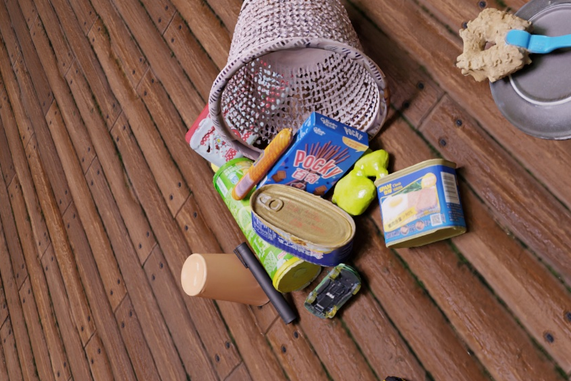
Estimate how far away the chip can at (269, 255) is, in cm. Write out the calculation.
Opposite edges: (225, 165), (305, 287)
Physical size across the view ≈ 21.2 cm
Size in pixels = √((305 - 225)² + (287 - 165)²) = 146 px
Focal length ≈ 630 px
Depth = focal length × physical size / size in pixels = 630 × 21.2 / 146 = 91.5 cm
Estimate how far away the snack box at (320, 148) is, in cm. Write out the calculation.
Opposite edges: (315, 112), (259, 187)
Physical size across the view ≈ 12.6 cm
Size in pixels = √((315 - 259)² + (187 - 112)²) = 94 px
Depth = focal length × physical size / size in pixels = 630 × 12.6 / 94 = 84.4 cm
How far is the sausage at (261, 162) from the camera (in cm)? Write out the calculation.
Opposite edges: (291, 129), (234, 199)
Physical size across the view ≈ 12.2 cm
Size in pixels = √((291 - 234)² + (199 - 129)²) = 90 px
Depth = focal length × physical size / size in pixels = 630 × 12.2 / 90 = 85.4 cm
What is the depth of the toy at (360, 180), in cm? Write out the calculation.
Opposite edges: (385, 150), (342, 209)
Physical size across the view ≈ 9.7 cm
Size in pixels = √((385 - 342)² + (209 - 150)²) = 73 px
Depth = focal length × physical size / size in pixels = 630 × 9.7 / 73 = 83.7 cm
